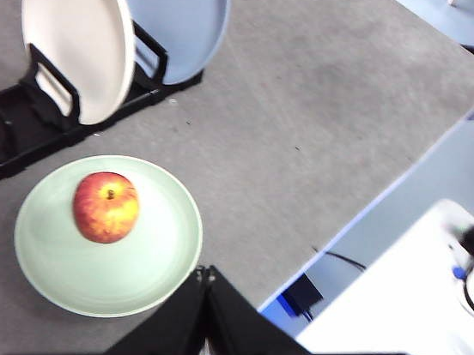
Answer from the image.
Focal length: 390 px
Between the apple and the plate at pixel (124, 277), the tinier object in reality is the apple.
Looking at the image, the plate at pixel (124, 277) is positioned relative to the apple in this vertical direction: down.
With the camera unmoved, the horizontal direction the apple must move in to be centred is right.
